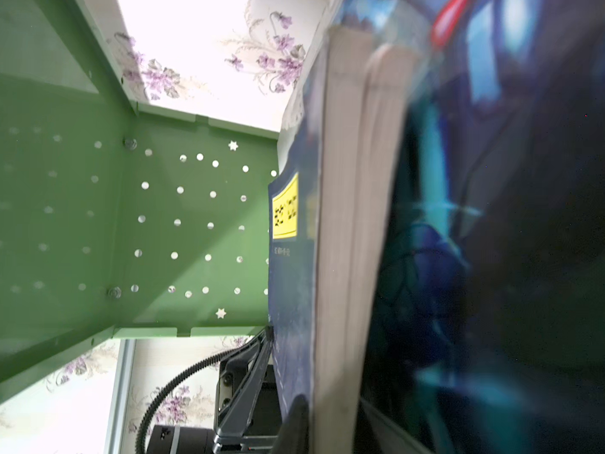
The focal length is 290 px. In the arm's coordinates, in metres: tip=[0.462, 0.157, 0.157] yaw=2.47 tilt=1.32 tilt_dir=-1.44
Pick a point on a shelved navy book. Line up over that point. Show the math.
Shelved navy book: at (565, 419)
Where the gripper would land: (361, 403)
Gap right in the picture: about 0.067 m
Gap up in the picture: about 0.011 m, ignoring height (the point only appears below the landing spot because of the viewpoint)
Picture right, in the arm's axes = (cos(yaw), sin(yaw)) = (cos(2.47), sin(2.47)) = (-0.783, 0.622)
Picture up, in the arm's axes = (-sin(yaw), cos(yaw)) = (-0.622, -0.783)
Move = gap right * picture right + gap up * picture up = 0.067 * (-0.783, 0.622) + 0.011 * (-0.622, -0.783) = (-0.059, 0.033) m
Goal = tip + move = (0.462, 0.157) + (-0.059, 0.033) = (0.403, 0.190) m
Length of the move = sqrt((-0.059)^2 + 0.033^2) = 0.068 m
Lined up before the move (within 0.02 m)? 0.068 >= 0.02, so no
